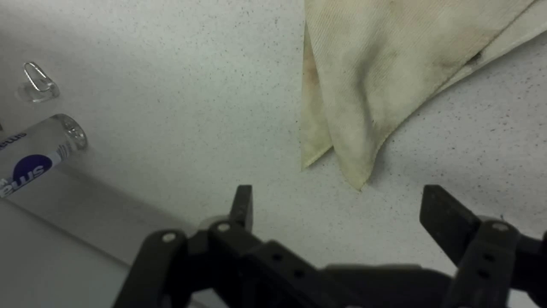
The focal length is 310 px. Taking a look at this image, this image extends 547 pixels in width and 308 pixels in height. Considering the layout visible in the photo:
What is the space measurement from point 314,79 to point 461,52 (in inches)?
5.23

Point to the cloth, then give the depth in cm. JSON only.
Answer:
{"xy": [385, 72], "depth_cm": 29.1}

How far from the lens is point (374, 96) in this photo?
0.31 meters

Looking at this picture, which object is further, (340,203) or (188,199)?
(188,199)

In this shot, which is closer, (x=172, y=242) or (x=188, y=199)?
(x=172, y=242)

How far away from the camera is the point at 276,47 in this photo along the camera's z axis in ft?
1.08

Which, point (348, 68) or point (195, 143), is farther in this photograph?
point (195, 143)

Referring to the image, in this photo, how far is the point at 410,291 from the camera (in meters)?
0.09

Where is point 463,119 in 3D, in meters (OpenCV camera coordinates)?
(0.175, -0.033, 0.291)

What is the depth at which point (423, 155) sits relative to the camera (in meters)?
0.33

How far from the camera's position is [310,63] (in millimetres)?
322

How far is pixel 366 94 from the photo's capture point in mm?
310

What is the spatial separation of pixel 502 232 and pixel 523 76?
20.9 centimetres

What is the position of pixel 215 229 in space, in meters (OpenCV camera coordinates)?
(-0.022, 0.027, 0.113)

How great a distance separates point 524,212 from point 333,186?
0.644 ft

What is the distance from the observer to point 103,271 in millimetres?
533

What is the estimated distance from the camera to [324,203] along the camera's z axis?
42.2 centimetres

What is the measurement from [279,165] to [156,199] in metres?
0.29
